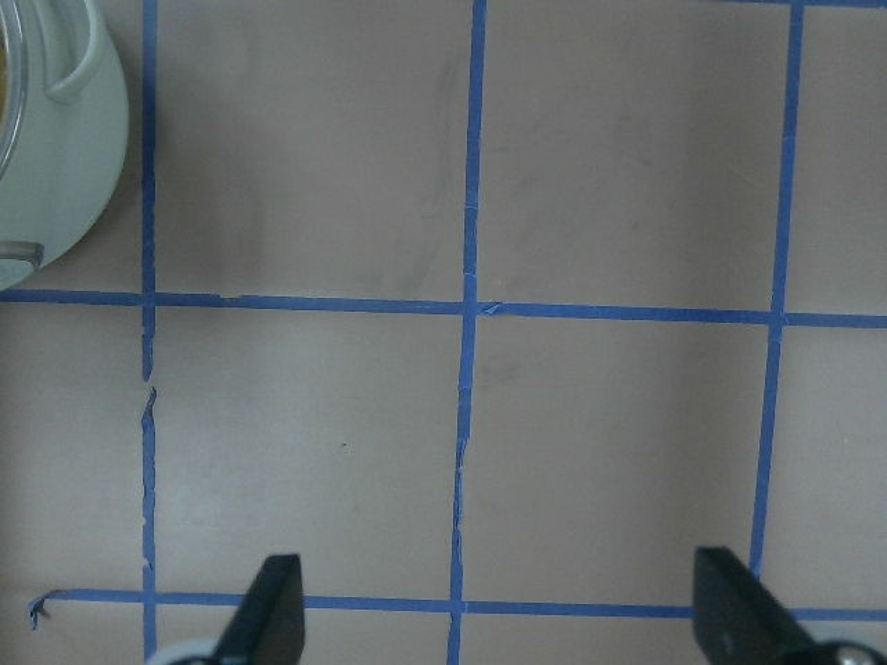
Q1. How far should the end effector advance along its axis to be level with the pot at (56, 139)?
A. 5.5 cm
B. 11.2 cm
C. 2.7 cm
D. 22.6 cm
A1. D. 22.6 cm

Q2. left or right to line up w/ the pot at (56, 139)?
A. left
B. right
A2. A. left

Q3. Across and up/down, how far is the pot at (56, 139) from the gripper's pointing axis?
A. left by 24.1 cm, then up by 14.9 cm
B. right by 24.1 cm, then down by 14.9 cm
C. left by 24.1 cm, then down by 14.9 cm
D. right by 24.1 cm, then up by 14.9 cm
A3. A. left by 24.1 cm, then up by 14.9 cm

